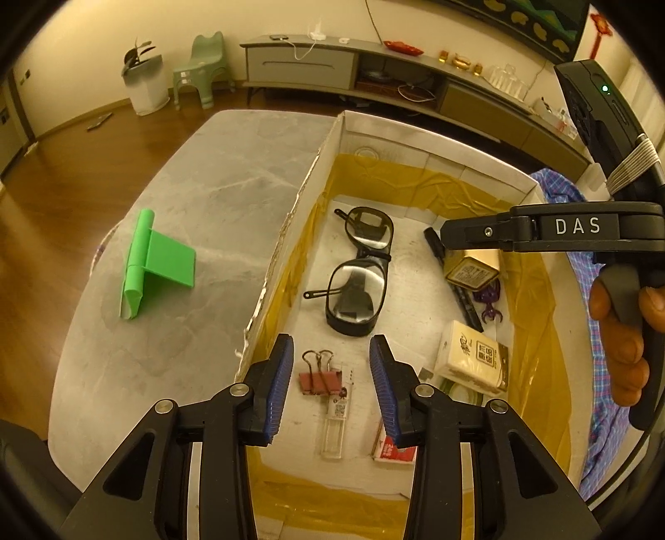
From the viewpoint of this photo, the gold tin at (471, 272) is 0.218 meters away.
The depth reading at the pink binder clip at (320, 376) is 0.200 meters.
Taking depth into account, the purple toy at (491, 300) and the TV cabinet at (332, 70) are 1.365 meters apart.
